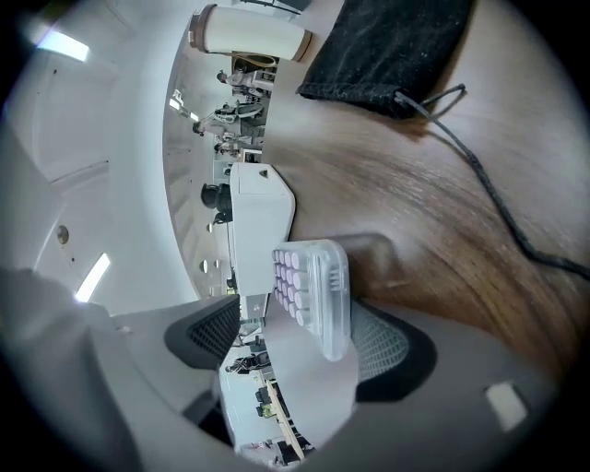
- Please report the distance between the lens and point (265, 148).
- 39.2 centimeters
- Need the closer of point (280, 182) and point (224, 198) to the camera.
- point (280, 182)
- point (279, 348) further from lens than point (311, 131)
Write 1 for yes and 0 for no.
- 1
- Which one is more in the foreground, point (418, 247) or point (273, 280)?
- point (418, 247)
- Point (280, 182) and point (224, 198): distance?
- 128.4 centimeters
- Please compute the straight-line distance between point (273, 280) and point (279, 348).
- 24.4 centimeters
